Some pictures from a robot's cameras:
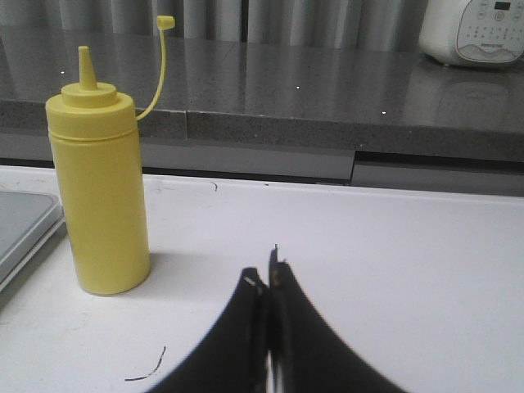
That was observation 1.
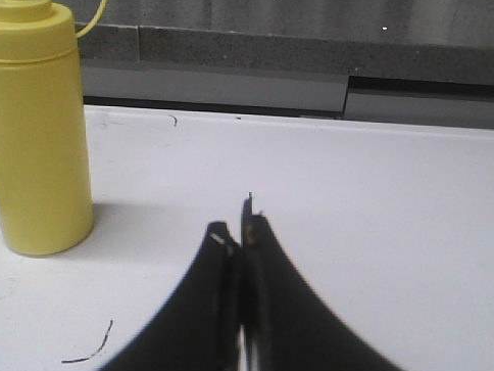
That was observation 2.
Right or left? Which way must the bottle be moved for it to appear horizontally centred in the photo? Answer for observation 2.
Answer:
right
